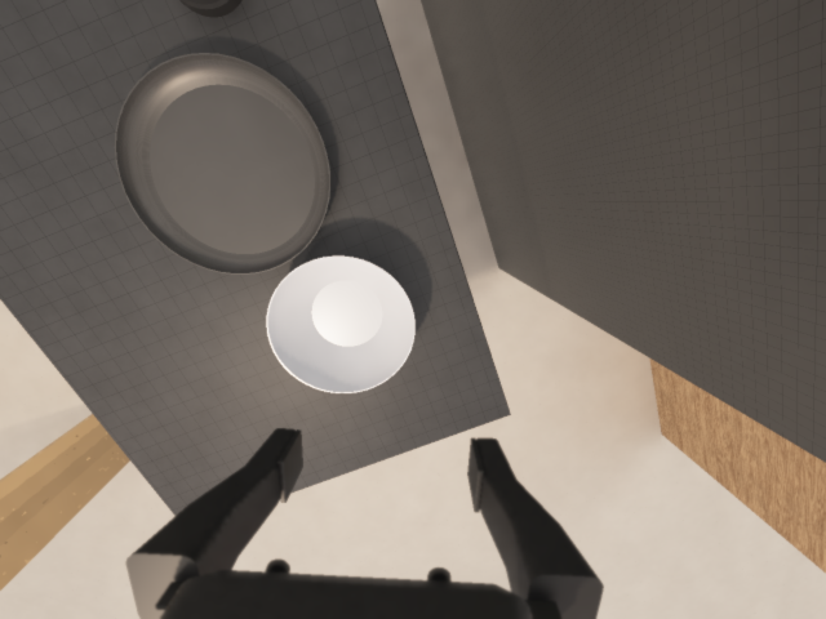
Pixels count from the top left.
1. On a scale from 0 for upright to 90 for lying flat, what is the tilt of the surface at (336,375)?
33°
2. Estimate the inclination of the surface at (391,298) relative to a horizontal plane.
52°
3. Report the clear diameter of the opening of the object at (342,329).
7.4 inches
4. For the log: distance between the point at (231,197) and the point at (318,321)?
7.8 inches
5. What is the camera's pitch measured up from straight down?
18°
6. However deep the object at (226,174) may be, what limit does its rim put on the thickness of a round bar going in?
9.7 inches
